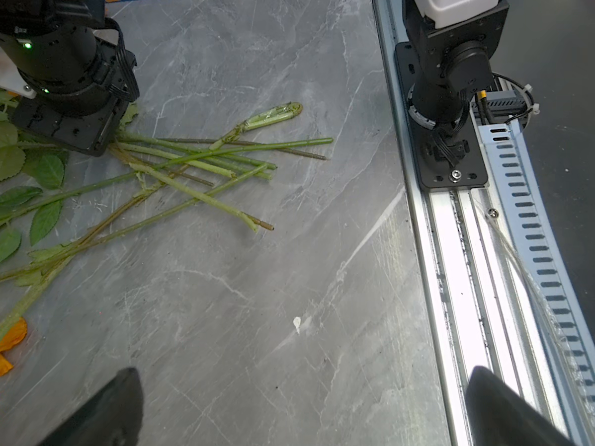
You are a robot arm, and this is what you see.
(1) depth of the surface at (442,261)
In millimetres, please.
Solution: 333
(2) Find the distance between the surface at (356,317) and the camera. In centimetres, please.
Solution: 32.1
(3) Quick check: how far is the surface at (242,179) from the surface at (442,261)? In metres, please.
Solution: 0.226
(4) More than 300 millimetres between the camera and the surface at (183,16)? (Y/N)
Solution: Y
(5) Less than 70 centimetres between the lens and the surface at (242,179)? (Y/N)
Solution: Y
